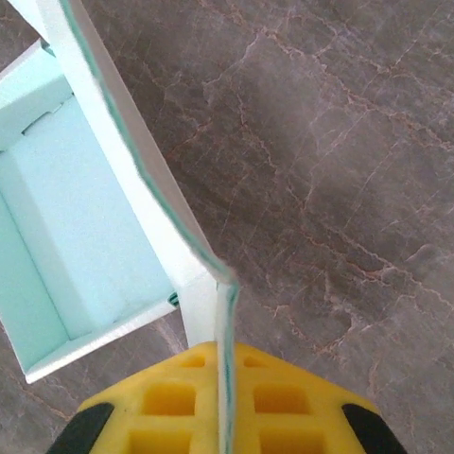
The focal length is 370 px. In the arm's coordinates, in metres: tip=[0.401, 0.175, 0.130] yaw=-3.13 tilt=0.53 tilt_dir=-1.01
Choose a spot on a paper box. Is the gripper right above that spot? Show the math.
Paper box: at (87, 245)
Going straight down, the gripper lands at: (287, 287)
Error right in the image ≈ -0.119 m
Error up in the image ≈ 0.021 m
Image right, in the arm's axes = (cos(yaw), sin(yaw)) = (cos(-3.13), sin(-3.13)) = (-1.000, -0.012)
Image up, in the arm's axes = (-sin(yaw), cos(yaw)) = (0.012, -1.000)
Move = error right × image right + error up × image up = -0.119 × (-1.000, -0.012) + 0.021 × (0.012, -1.000) = (0.119, -0.020) m
Goal = tip + move = (0.401, 0.175) + (0.119, -0.020) = (0.520, 0.155) m
Distance to move = √(0.119² + (-0.020)²) = 0.121 m
Lined up (within 0.02 m)? 0.121 ≥ 0.02, so no
